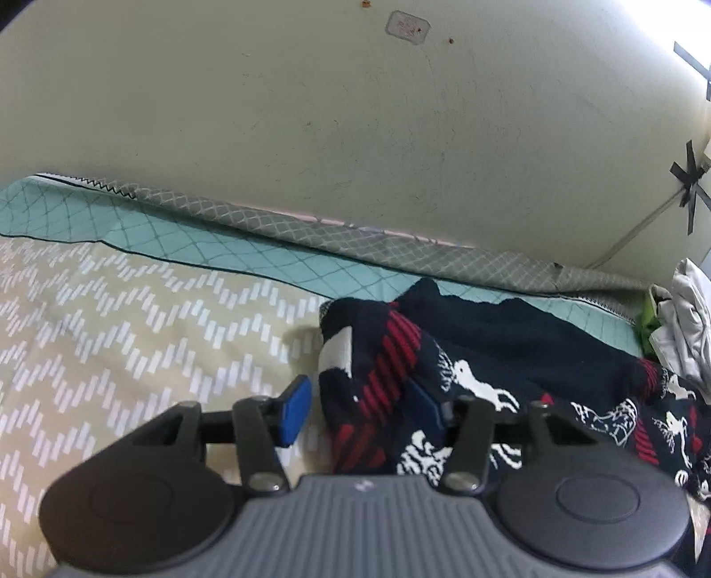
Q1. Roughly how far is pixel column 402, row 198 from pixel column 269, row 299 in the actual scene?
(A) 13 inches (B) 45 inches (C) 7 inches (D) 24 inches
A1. C

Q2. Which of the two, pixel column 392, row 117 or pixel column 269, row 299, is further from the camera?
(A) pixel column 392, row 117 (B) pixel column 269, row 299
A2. A

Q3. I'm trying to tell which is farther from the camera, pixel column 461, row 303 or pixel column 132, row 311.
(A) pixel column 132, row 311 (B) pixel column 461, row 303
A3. B

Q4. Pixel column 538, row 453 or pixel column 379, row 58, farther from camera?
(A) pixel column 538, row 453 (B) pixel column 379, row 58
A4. B

